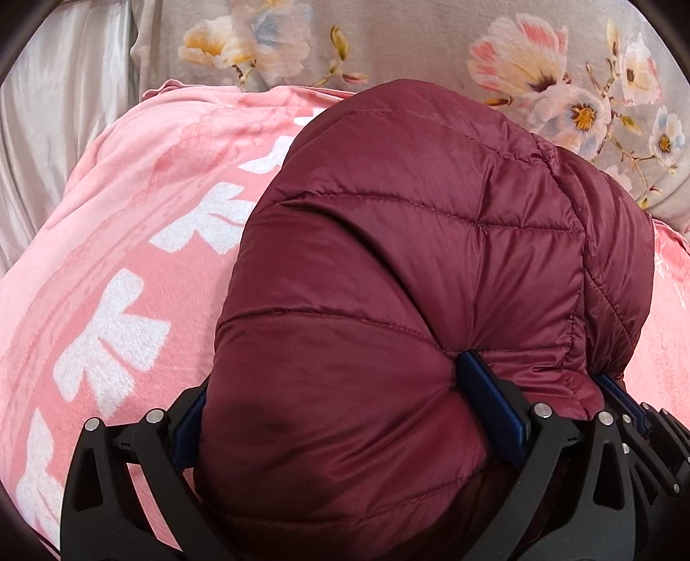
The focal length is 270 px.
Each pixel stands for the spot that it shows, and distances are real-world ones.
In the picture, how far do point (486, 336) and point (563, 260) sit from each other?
5.6 cm

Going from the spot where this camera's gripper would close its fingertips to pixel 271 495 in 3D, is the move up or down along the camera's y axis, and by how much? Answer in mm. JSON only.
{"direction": "down", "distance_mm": 24}

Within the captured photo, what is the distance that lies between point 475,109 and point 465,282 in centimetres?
10.9

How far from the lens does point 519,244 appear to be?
0.100 m

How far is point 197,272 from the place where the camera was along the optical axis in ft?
0.566

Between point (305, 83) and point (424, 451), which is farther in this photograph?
point (305, 83)

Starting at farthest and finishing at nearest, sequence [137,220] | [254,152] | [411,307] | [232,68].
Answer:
1. [232,68]
2. [254,152]
3. [137,220]
4. [411,307]

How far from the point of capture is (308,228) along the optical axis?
96mm

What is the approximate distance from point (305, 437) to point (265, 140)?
379 millimetres

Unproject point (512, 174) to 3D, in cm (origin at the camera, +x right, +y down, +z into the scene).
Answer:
(8.5, -5.4, 10.8)

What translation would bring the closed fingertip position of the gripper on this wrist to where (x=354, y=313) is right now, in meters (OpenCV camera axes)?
(0.003, -0.024, -0.046)

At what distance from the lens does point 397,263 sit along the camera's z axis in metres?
0.094

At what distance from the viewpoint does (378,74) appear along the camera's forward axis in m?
0.358

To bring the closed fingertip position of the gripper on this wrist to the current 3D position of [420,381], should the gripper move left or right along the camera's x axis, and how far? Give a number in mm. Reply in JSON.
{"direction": "right", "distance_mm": 26}

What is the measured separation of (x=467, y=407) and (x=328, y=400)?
0.056m

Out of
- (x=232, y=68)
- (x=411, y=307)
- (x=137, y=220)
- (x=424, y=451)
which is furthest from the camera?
(x=232, y=68)

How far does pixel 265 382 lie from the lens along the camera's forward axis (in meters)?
0.070

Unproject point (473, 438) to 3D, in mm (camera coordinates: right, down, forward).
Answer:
(44, 54, 71)

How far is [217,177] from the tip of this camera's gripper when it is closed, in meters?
0.260

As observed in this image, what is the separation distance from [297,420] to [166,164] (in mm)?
365

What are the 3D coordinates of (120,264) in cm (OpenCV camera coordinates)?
(-19.7, -1.3, 17.0)

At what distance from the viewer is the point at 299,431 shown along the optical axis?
63mm

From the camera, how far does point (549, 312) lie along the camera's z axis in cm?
9.4

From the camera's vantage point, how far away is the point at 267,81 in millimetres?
407

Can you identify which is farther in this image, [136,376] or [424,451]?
[136,376]

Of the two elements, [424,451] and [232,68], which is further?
[232,68]

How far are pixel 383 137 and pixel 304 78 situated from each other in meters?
0.439
